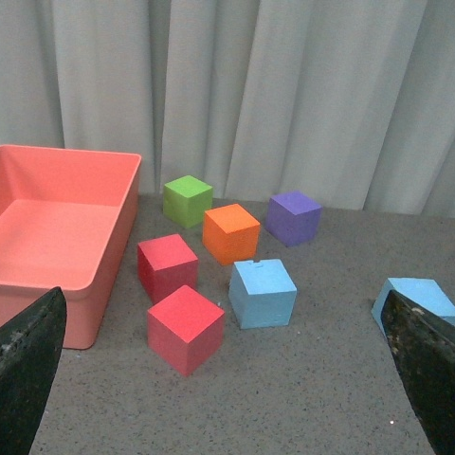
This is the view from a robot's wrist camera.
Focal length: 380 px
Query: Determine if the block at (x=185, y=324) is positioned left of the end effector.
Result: yep
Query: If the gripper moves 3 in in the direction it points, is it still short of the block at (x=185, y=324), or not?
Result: yep
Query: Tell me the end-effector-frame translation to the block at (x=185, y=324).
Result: left by 0.4 in, down by 8.2 in, forward by 8.2 in
